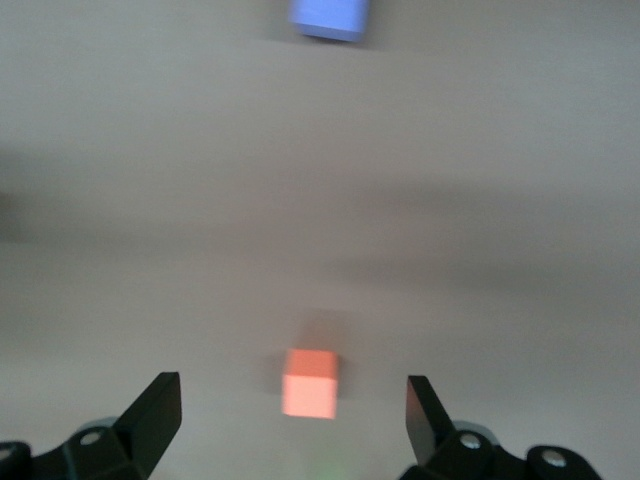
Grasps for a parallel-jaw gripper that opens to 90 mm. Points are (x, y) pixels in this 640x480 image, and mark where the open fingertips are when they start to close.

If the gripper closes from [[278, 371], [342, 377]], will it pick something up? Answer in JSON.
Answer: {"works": true}

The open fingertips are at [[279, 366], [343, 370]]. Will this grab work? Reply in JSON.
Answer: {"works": true}

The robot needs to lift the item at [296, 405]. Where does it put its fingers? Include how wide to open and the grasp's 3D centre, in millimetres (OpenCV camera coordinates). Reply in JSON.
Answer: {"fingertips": [[280, 380], [341, 382]], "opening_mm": 83, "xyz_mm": [-16, 191, 527]}

